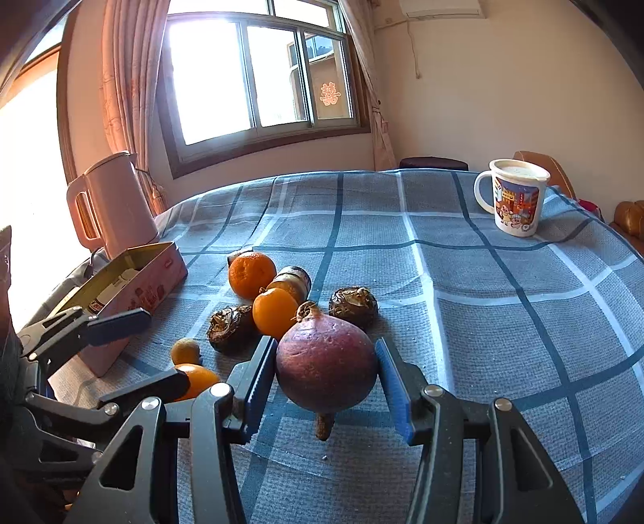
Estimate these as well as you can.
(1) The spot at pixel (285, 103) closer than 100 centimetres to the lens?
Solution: no
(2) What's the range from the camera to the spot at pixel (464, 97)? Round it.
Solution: about 153 centimetres
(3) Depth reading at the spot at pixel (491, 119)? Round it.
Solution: about 149 centimetres
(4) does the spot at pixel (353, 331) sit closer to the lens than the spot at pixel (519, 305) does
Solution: yes
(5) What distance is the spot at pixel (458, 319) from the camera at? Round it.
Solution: about 17 centimetres
